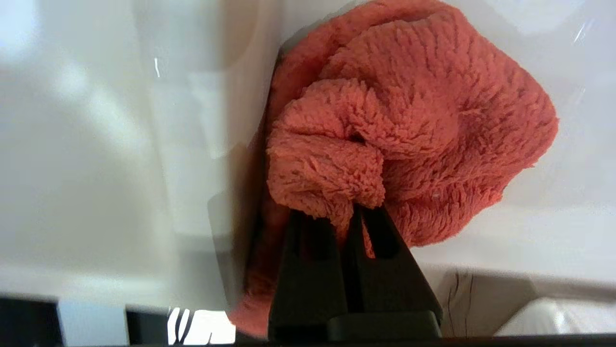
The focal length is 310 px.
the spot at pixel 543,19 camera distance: 109 millimetres
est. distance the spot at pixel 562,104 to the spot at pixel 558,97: 4 millimetres
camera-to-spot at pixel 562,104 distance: 123 millimetres
